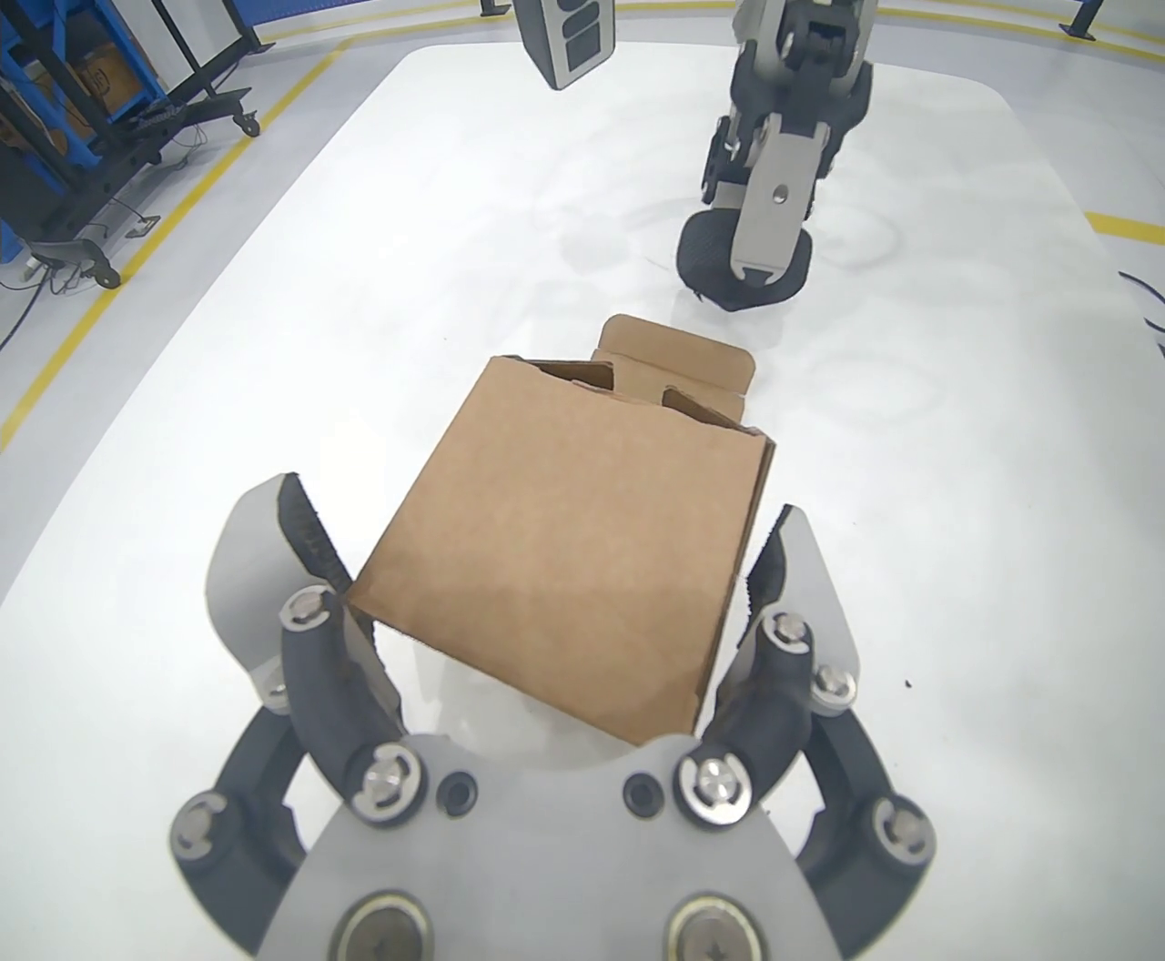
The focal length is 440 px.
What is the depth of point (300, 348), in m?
0.249
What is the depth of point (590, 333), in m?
0.239
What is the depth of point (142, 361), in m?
1.197
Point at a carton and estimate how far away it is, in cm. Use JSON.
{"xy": [565, 545], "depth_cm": 9.8}
